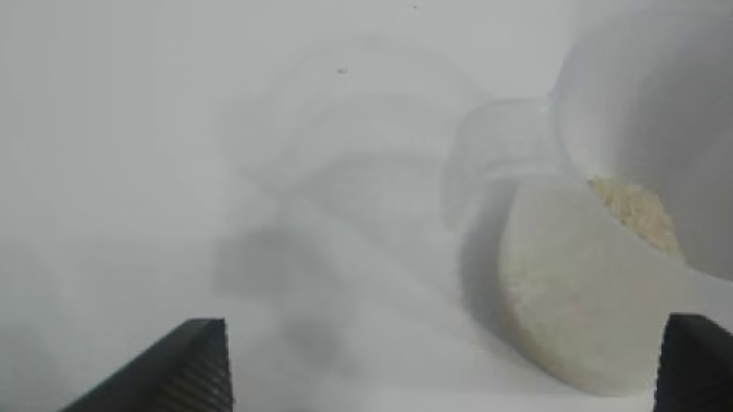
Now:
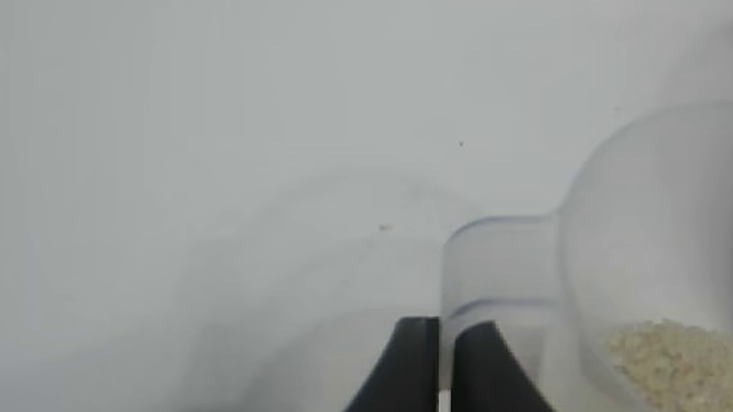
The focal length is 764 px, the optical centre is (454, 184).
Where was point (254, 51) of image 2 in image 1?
out of view
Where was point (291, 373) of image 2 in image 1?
[256, 180]
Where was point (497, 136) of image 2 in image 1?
[445, 2]
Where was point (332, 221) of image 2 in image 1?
[295, 61]
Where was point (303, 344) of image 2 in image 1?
[267, 158]
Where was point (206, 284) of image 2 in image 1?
[185, 102]
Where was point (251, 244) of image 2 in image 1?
[225, 72]
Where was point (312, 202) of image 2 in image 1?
[279, 42]
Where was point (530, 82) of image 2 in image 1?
out of view
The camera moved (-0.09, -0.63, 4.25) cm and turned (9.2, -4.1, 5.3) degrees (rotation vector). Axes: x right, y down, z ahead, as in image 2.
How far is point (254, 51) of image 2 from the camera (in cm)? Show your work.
In image 1: out of view, so can't triangulate
Depth: about 27.0 cm
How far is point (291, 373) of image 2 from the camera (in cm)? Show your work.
In image 1: (256, 180)
Lens distortion: small
With the camera's turn undone = (256, 180) rotated by (-9.2, 4.1, -5.3) degrees = (317, 318)
Parallax in y = 318 - 373 = -55 px
Pixels from centre = 318 - 184 = 134 px
Depth = (focal length * move down - pixels from centre * move ahead) / parallax = (764 * (-0.63) - 134 * 4.25) / (-55) = (-481.32 - 569.5) / (-55) = -1050.82 / (-55) = 19.1 cm
